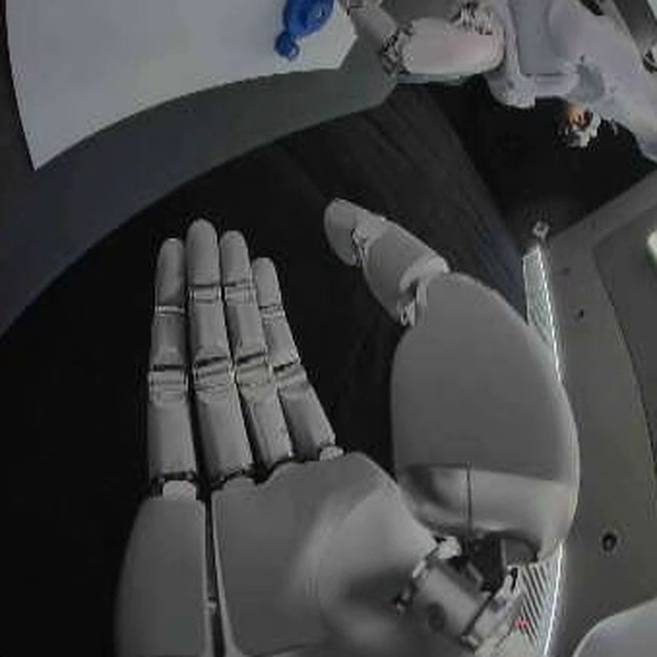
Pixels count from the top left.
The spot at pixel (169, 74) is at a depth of 143mm.
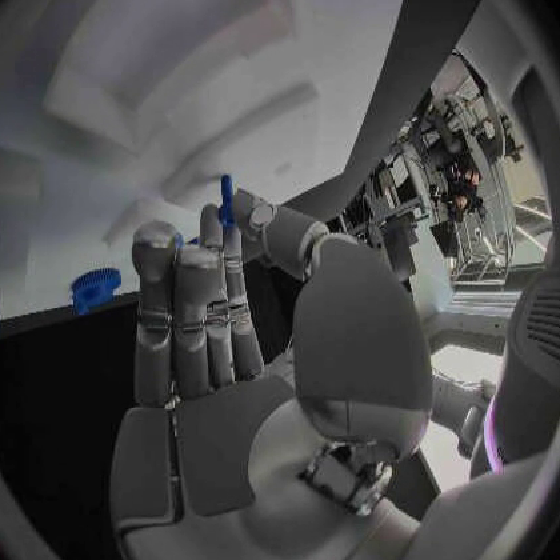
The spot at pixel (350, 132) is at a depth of 137mm.
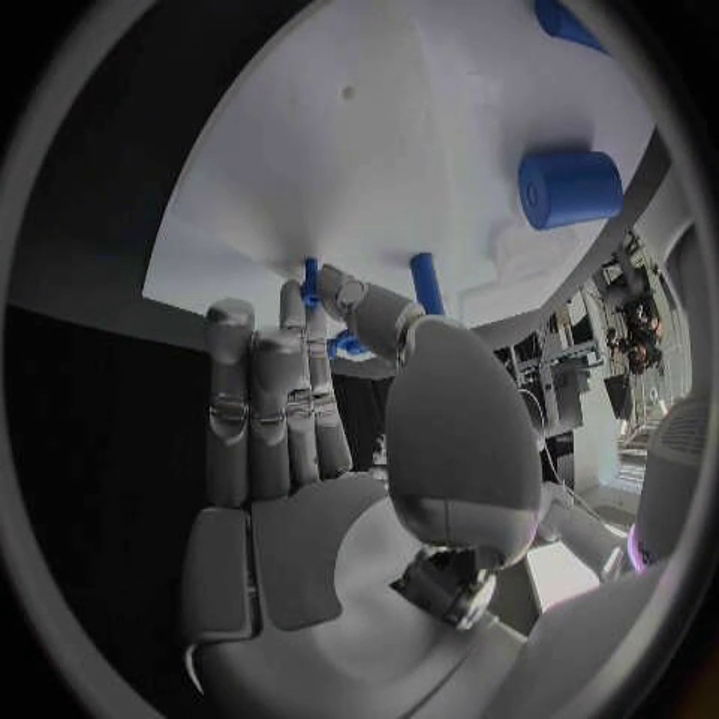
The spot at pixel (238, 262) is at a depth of 114mm.
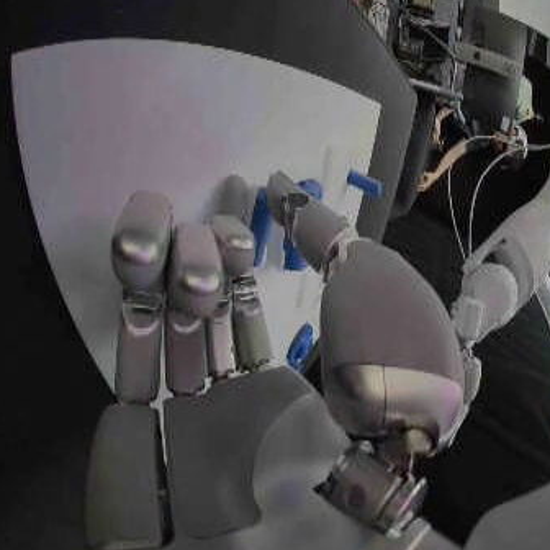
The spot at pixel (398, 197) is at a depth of 1271mm.
